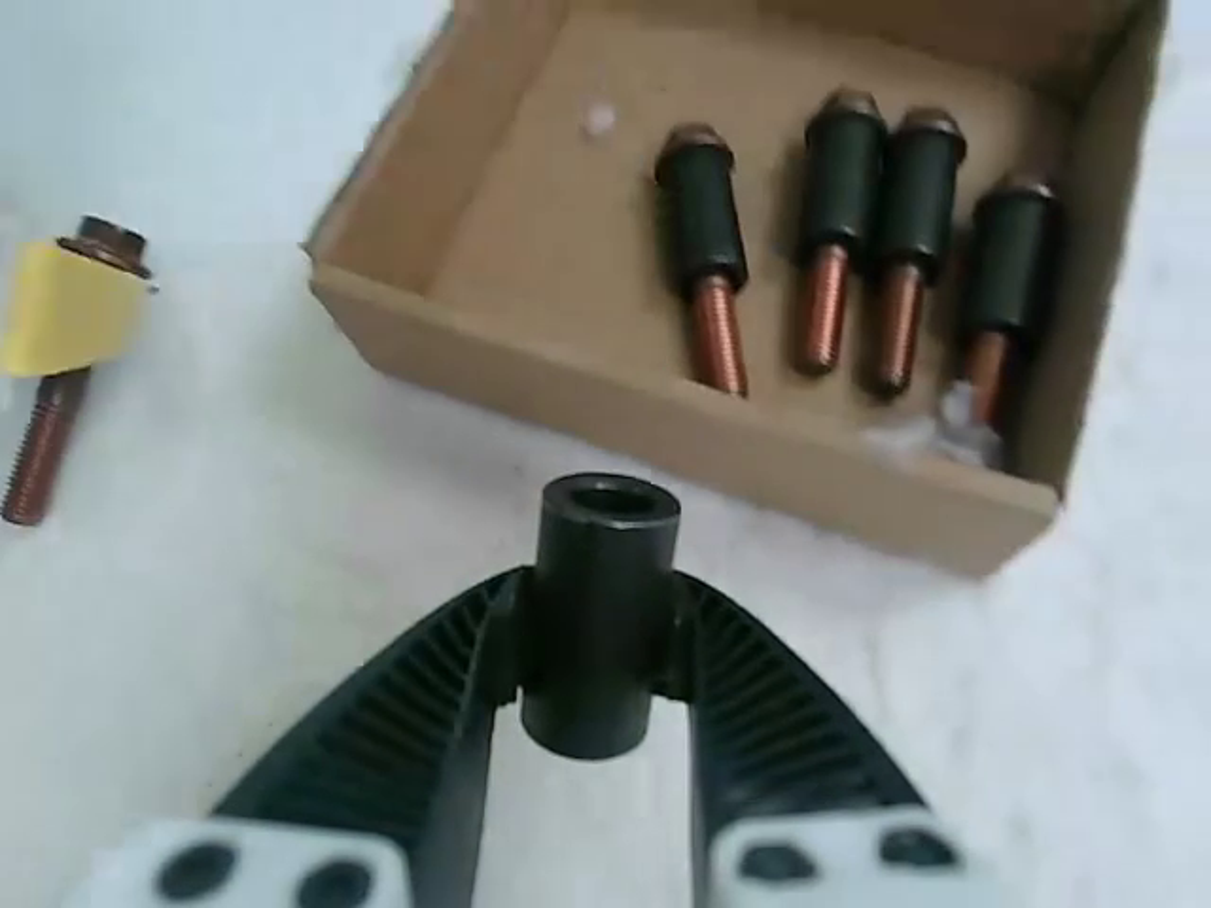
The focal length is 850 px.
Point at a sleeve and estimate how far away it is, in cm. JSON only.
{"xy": [606, 540], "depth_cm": 10.9}
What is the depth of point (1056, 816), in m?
0.17
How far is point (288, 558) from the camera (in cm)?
20.2
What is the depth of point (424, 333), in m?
0.18
